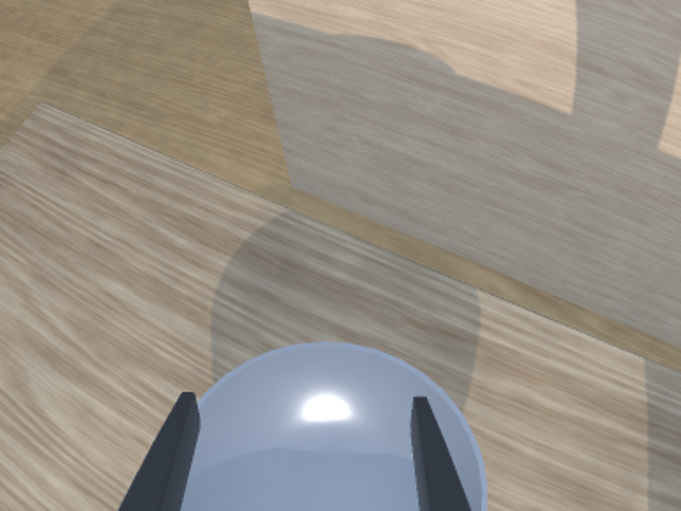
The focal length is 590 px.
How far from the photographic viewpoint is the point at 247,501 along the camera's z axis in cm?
33.1

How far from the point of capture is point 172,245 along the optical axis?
0.426 metres

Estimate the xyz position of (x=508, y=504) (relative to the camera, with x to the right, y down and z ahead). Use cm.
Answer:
(10.0, 15.0, 32.6)

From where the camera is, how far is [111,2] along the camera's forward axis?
5.074 feet

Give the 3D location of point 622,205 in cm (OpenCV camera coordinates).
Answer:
(38.6, -6.4, 74.9)

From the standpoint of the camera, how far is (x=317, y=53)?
2.631 feet

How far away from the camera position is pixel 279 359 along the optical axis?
1.072ft

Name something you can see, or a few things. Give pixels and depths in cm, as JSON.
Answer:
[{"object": "bowl", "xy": [315, 494], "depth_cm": 33.5}]

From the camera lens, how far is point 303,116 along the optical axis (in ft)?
3.130

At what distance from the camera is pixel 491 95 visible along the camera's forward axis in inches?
27.88

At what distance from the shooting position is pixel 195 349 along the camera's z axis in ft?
1.271
